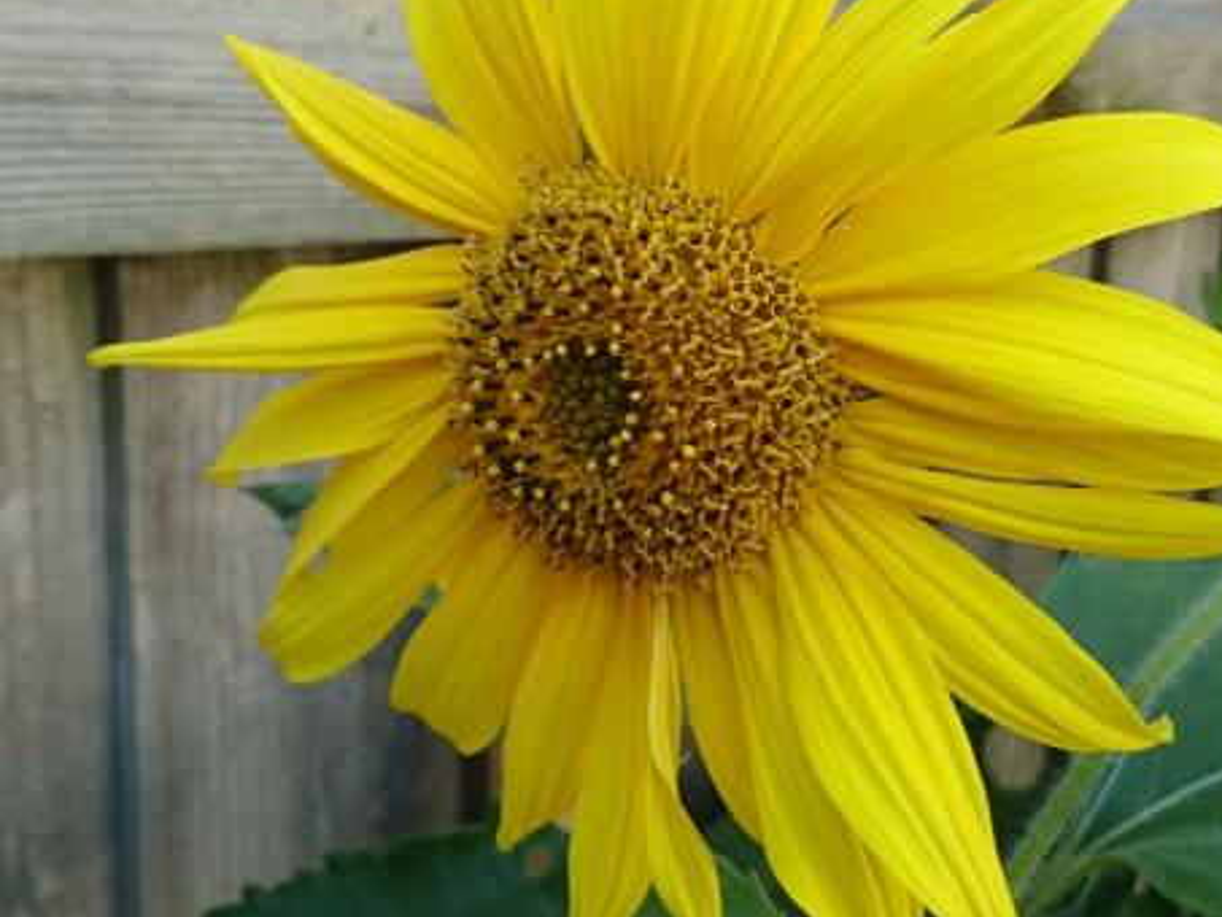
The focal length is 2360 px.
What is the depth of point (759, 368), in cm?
37.6
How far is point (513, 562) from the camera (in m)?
0.409
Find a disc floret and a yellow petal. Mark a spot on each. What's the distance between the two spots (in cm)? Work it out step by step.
Disc floret: pixel (637, 381), depth ≈ 38.3 cm
Yellow petal: pixel (1083, 511), depth ≈ 35.5 cm
Difference across the image ≈ 7.0 cm
Depth difference = 38.3 - 35.5 = 2.8 cm
Straight-line distance = √(difference across the image² + depth difference²) = √(7.0² + 2.8²) = 7.5 cm
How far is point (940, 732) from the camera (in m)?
0.359
